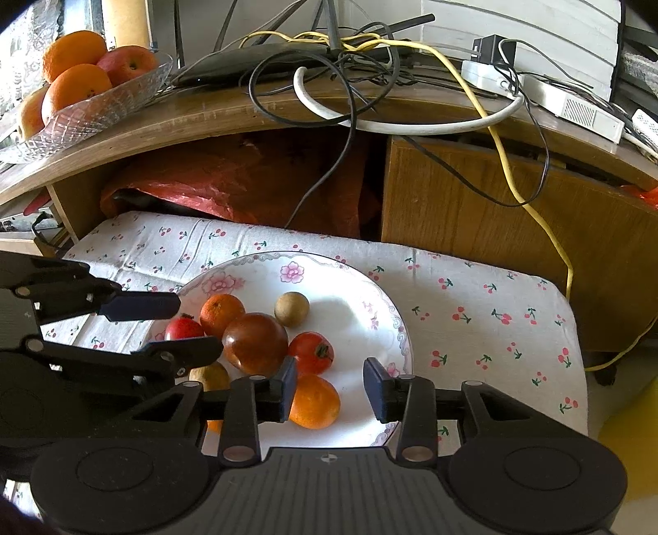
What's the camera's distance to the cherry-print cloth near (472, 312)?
22cm.
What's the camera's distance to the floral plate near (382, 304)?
20cm.
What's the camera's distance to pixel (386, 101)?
18cm.
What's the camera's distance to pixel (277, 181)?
33cm.
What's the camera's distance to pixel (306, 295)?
23cm.
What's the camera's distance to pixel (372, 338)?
20cm.
